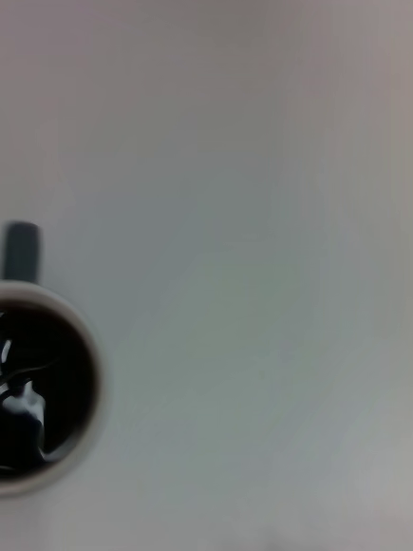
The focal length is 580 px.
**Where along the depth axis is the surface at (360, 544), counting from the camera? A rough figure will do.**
337 millimetres

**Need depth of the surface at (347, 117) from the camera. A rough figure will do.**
412 millimetres

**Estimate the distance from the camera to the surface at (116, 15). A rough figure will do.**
376 millimetres

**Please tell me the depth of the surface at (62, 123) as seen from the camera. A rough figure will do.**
347 millimetres

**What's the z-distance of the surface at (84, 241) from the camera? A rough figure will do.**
333 millimetres

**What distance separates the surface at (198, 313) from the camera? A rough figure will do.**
342 millimetres

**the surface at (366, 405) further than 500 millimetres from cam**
no

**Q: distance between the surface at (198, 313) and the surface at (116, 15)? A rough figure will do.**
200 millimetres

